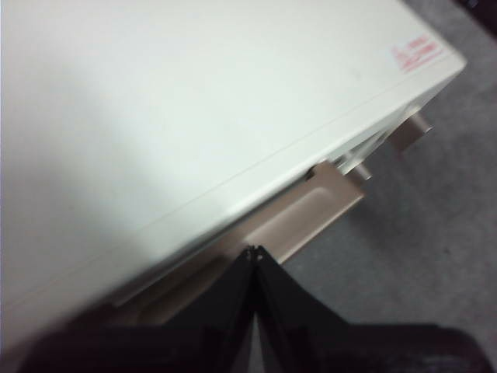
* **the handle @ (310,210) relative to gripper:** right 0.025 metres / up 0.004 metres / forward 0.043 metres
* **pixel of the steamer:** no steamer visible
